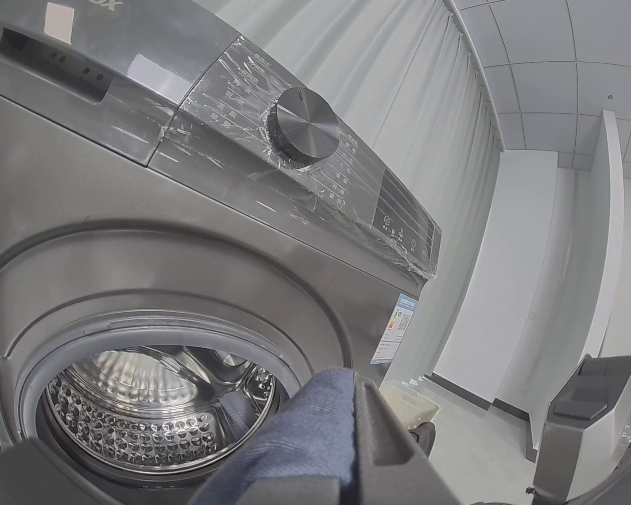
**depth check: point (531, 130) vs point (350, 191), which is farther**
point (531, 130)

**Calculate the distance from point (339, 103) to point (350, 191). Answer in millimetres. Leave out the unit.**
786

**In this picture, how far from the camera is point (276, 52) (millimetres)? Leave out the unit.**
611

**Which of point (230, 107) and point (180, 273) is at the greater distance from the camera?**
point (180, 273)

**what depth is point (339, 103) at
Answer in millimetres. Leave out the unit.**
794

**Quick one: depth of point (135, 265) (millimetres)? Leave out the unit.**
137

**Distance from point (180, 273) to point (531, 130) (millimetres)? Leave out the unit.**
3238

